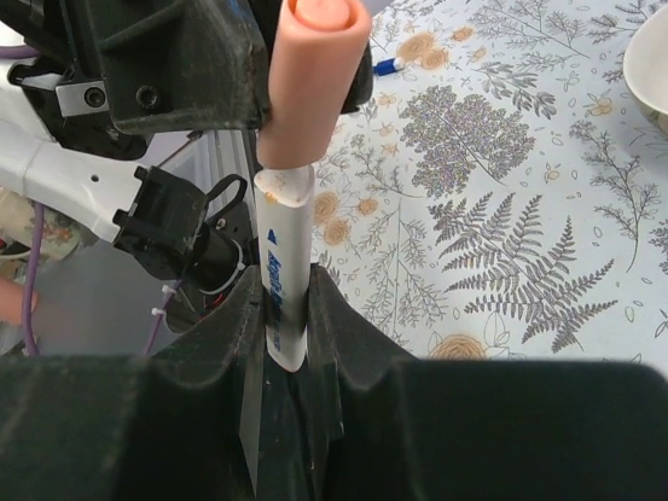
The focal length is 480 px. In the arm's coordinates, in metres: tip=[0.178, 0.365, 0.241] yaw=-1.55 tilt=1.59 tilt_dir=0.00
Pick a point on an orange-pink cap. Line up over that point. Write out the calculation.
Orange-pink cap: at (323, 30)
Spot straight below the gripper: (501, 448)
Offset right in the image: about 0.059 m, after correcting for the viewing angle (in raw pixels, the point is left of the landing spot)
Offset up in the image: about -0.030 m, after correcting for the viewing angle (in raw pixels, the point is above the landing spot)
Image right, in the arm's axes = (cos(yaw), sin(yaw)) = (cos(-1.55), sin(-1.55)) = (0.021, -1.000)
Image up, in the arm's axes = (-sin(yaw), cos(yaw)) = (1.000, 0.021)
Move = offset right * image right + offset up * image up = 0.059 * (0.021, -1.000) + (-0.030) * (1.000, 0.021) = (-0.029, -0.060) m
New position = tip + move = (0.178, 0.365) + (-0.029, -0.060) = (0.149, 0.305) m
Length of the move = sqrt((-0.029)^2 + (-0.060)^2) = 0.067 m
Lined up before the move (within 0.02 m)? 0.067 >= 0.02, so no
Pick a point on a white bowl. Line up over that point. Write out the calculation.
White bowl: at (650, 63)
Spot straight below the gripper: (501, 448)
Offset right in the image: about 0.170 m
Offset up in the image: about 0.193 m
Image right, in the arm's axes = (cos(yaw), sin(yaw)) = (cos(-1.55), sin(-1.55)) = (0.021, -1.000)
Image up, in the arm's axes = (-sin(yaw), cos(yaw)) = (1.000, 0.021)
Move = offset right * image right + offset up * image up = 0.170 * (0.021, -1.000) + 0.193 * (1.000, 0.021) = (0.197, -0.166) m
New position = tip + move = (0.178, 0.365) + (0.197, -0.166) = (0.375, 0.199) m
Length of the move = sqrt(0.197^2 + (-0.166)^2) = 0.258 m
Lined up before the move (within 0.02 m)? 0.258 >= 0.02, so no
